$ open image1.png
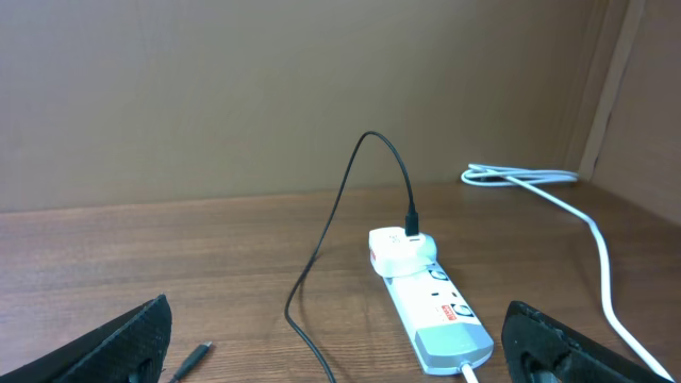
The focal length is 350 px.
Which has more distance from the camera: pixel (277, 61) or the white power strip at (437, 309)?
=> pixel (277, 61)
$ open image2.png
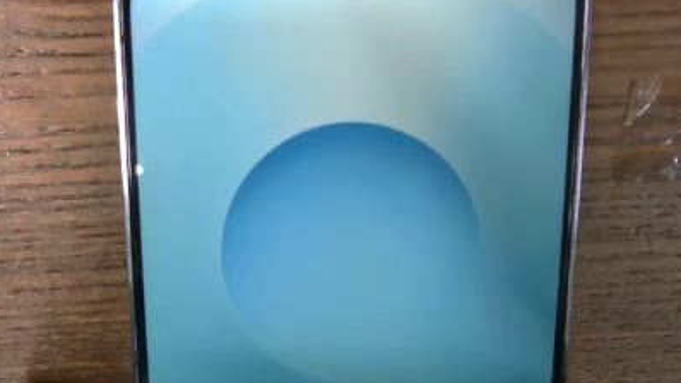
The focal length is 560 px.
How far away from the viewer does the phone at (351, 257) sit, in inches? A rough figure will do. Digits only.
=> 4
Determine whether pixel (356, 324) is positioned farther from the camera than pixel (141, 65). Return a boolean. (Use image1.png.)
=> False
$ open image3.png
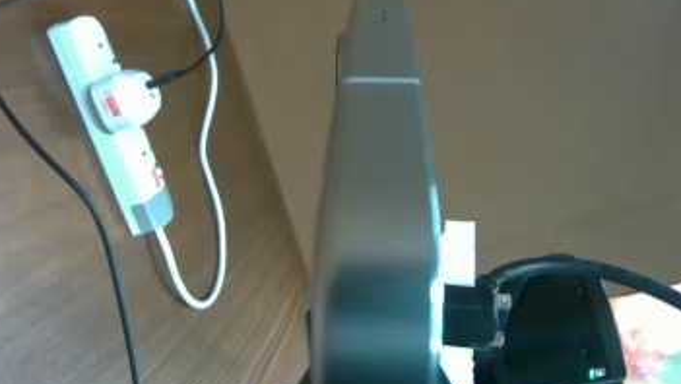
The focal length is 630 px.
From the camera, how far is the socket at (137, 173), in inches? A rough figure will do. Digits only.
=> 23
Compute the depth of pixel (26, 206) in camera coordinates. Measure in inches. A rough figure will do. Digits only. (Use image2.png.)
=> 4
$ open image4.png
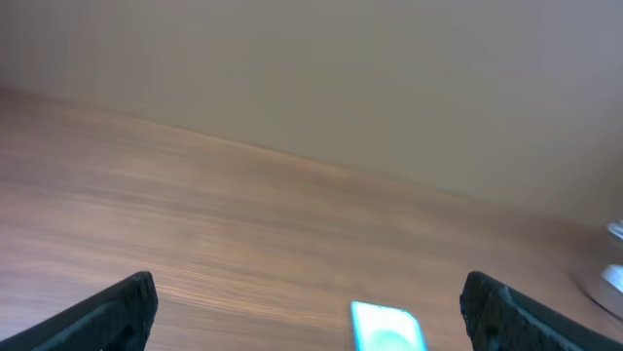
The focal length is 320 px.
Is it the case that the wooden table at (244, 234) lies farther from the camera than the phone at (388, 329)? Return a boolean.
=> True
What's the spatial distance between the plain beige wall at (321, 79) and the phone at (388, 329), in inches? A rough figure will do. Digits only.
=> 17
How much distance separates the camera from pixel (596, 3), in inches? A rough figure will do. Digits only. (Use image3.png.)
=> 33
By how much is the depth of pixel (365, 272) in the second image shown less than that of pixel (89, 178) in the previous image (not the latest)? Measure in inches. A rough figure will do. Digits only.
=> 19
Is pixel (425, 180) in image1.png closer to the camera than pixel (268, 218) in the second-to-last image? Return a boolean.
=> True
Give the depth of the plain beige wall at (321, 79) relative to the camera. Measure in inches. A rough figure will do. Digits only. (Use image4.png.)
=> 23
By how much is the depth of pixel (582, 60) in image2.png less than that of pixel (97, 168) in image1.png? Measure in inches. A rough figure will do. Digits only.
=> 19
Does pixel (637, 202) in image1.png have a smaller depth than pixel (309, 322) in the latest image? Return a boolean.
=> False
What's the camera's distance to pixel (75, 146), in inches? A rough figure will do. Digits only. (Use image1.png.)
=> 22
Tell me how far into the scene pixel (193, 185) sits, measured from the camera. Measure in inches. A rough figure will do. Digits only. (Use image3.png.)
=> 29
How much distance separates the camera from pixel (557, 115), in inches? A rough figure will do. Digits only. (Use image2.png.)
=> 4
